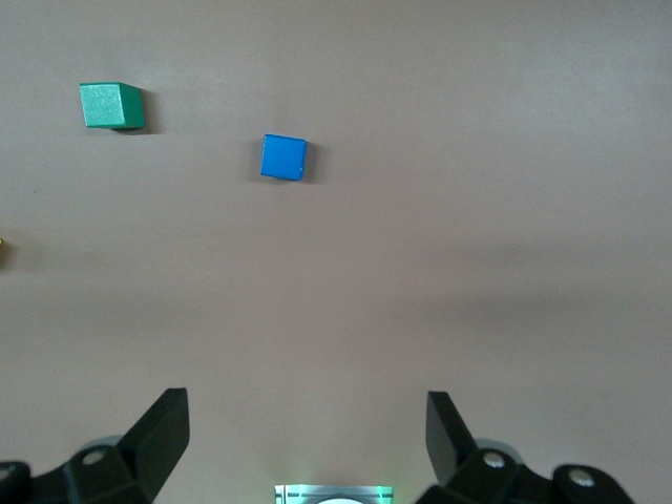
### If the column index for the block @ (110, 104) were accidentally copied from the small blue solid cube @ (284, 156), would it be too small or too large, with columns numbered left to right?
Too large

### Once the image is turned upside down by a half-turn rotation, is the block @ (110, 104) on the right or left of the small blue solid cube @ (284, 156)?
Right

